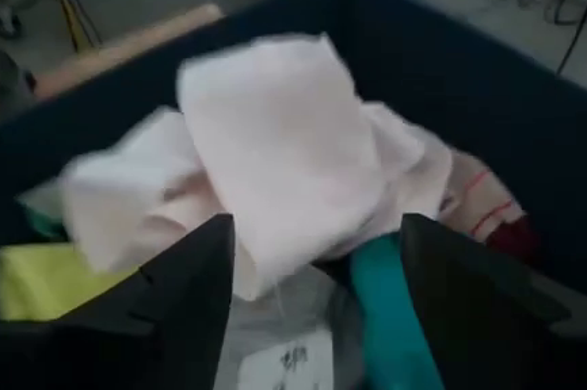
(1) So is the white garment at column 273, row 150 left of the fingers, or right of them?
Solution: left
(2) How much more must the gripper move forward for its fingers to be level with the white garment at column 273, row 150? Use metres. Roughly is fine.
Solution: 0.08 metres
